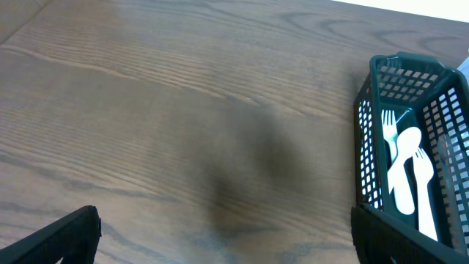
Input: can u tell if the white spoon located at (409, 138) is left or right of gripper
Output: Right.
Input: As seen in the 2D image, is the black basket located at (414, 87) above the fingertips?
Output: Yes.
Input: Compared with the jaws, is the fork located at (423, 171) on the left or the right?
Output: Right.
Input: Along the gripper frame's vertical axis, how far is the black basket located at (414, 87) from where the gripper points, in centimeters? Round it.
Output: Down by 3 centimeters.
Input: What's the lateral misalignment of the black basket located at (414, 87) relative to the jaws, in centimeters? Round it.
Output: Right by 28 centimeters.
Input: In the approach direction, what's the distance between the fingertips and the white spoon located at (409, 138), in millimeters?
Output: About 242 millimeters.
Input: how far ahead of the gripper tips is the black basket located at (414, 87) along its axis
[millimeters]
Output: About 290 millimeters.
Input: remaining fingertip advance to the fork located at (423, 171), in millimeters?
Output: About 200 millimeters.
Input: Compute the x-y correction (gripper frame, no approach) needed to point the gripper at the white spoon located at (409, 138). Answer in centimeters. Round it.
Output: Right by 26 centimeters, down by 9 centimeters.
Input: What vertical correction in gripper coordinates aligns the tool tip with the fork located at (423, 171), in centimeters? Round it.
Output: Down by 12 centimeters.
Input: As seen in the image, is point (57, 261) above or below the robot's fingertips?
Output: Below.
